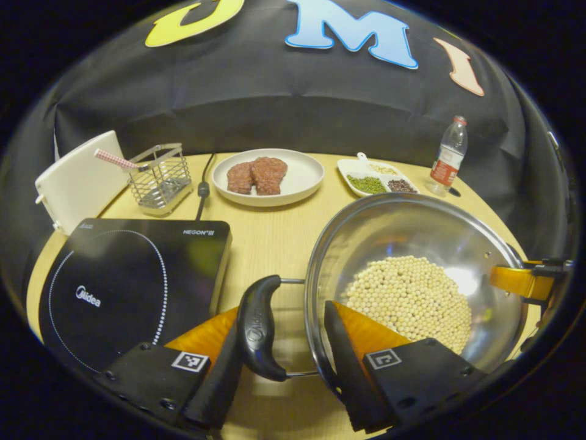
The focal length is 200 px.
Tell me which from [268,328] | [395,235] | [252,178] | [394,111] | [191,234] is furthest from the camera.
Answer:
[394,111]

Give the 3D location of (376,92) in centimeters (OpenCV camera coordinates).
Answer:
(22.6, -38.0, 37.5)

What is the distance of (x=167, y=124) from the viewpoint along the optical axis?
0.405 metres

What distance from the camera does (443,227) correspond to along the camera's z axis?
0.713 ft

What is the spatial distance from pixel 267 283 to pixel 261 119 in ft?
1.522

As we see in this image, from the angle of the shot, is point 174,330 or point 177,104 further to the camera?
point 177,104

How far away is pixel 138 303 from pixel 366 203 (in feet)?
0.824

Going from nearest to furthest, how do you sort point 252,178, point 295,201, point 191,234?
point 191,234
point 295,201
point 252,178

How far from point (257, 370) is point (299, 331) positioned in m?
0.106

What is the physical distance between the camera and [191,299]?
0.132 metres

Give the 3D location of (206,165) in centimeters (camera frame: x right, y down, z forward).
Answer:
(-21.8, -15.8, 44.0)

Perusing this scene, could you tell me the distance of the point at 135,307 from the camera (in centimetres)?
11.3

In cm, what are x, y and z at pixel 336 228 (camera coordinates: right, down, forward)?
(3.8, 0.8, 16.8)

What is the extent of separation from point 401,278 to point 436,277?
0.058 m

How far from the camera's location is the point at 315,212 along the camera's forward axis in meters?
0.318

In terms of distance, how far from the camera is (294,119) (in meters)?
0.442

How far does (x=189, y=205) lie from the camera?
0.319m

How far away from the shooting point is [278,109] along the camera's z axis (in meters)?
0.421

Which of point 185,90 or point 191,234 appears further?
point 185,90

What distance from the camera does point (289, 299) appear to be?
199 mm

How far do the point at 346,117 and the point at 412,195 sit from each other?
34.6 cm

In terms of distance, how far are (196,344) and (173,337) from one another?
0.051 m

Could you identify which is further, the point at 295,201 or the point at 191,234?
the point at 295,201
